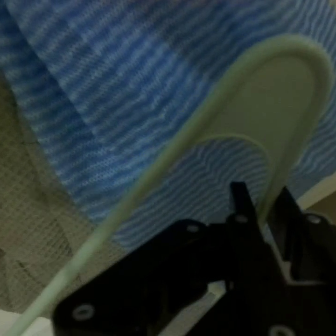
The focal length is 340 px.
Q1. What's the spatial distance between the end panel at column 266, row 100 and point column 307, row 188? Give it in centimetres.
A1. around 10.9 cm

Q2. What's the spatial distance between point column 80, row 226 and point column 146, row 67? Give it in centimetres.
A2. around 10.9 cm

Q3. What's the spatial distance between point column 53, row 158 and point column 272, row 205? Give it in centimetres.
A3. around 10.7 cm

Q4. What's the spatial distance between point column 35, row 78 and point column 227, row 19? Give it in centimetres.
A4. around 9.3 cm

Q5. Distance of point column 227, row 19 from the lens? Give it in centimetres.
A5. around 16.5 cm

